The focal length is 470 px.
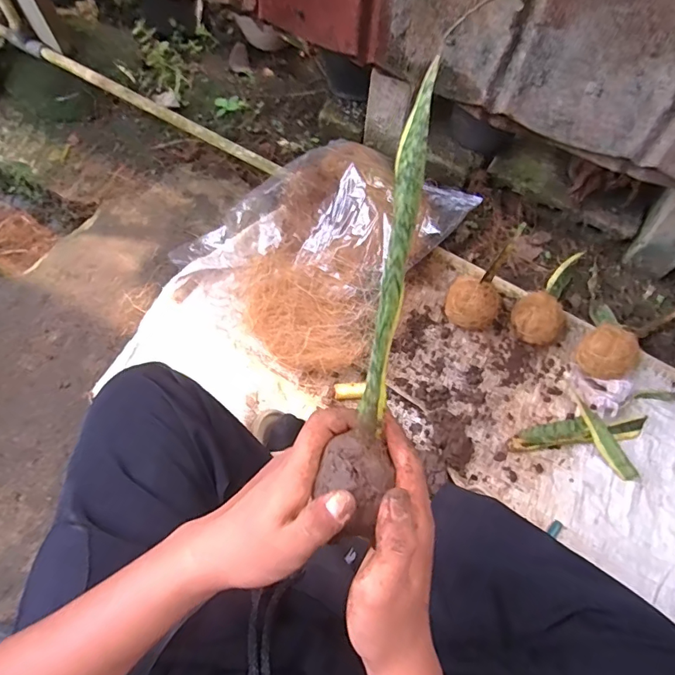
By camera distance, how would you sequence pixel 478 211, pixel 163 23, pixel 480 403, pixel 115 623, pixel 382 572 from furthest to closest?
pixel 163 23 > pixel 478 211 > pixel 480 403 > pixel 115 623 > pixel 382 572

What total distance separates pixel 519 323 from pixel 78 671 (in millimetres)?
703

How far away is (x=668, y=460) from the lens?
72.9 cm

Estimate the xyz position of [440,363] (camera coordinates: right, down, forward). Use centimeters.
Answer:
(17.4, 4.4, 78.4)

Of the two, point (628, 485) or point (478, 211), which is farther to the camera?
point (478, 211)

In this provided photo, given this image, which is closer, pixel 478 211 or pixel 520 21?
pixel 520 21

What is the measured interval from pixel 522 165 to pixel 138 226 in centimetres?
72.5

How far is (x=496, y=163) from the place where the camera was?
0.87 meters

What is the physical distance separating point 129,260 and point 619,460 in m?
0.88

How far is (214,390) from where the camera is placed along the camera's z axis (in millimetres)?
753

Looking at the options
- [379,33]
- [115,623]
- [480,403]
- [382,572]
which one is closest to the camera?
[382,572]

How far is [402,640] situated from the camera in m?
0.26

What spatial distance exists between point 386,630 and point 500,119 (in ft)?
2.10

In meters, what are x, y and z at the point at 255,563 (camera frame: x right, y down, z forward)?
(-0.050, 0.139, 0.287)

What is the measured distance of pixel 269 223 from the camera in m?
0.86

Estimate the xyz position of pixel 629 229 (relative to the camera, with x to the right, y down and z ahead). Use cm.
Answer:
(51.6, -19.1, 82.4)

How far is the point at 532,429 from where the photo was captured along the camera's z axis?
0.74 metres

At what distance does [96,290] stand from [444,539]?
697 millimetres

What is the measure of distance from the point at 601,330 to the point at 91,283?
87.3 cm

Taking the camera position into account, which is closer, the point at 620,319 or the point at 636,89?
the point at 636,89

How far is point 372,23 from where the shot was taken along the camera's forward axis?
643mm

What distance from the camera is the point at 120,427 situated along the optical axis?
18.78 inches

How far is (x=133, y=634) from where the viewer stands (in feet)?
0.98
